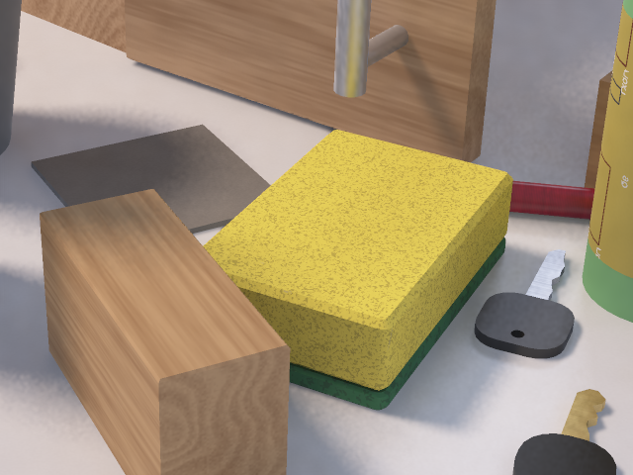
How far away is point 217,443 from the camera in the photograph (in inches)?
13.70

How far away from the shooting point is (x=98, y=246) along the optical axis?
380mm

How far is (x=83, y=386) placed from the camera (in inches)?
15.41

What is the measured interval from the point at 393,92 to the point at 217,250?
0.435ft

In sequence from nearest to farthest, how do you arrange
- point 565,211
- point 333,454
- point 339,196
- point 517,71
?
point 333,454, point 339,196, point 565,211, point 517,71

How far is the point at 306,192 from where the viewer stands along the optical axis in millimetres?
444

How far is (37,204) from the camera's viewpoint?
491mm

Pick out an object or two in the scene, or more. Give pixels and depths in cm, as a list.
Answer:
- tile (163, 166): 51.3 cm
- sponge (365, 258): 41.2 cm

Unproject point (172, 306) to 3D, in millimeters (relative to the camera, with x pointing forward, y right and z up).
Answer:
(357, -35, -17)

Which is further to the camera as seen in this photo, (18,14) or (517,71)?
(517,71)

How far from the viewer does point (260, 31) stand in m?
0.544

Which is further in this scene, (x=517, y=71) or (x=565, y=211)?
(x=517, y=71)

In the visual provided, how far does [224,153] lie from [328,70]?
0.163ft

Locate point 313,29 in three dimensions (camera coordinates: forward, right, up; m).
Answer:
(0.529, -0.001, 0.075)

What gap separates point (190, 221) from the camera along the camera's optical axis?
481 mm

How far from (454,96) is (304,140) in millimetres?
64

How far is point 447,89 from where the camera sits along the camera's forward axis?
1.660ft

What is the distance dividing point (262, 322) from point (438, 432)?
6.9 centimetres
